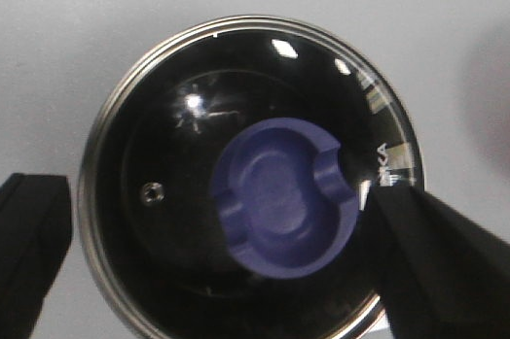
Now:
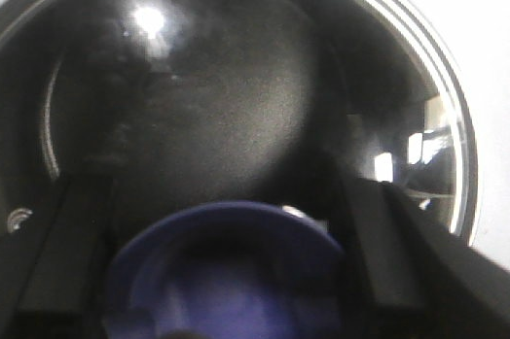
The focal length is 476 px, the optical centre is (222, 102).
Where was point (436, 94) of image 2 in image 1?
[393, 124]
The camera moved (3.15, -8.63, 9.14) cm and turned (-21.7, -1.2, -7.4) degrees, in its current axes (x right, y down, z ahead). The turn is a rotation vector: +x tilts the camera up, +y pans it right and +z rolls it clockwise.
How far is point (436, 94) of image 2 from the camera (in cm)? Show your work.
Match in image 1: (393, 124)
Lens distortion: small
Without the rotation = (393, 124) rotated by (21.7, 1.2, 7.4) degrees = (420, -38)
Disparity in y = -38 - 94 = -132 px
Pixels from centre = -38 - 102 = -140 px
Depth = (focal length · move down - pixels from centre · move ahead) / disparity = (476 · (-8.63) - (-140) · 9.14) / (-132) = (-4107.88 - (-1279.6)) / (-132) = -2828.28 / (-132) = 21.4 cm
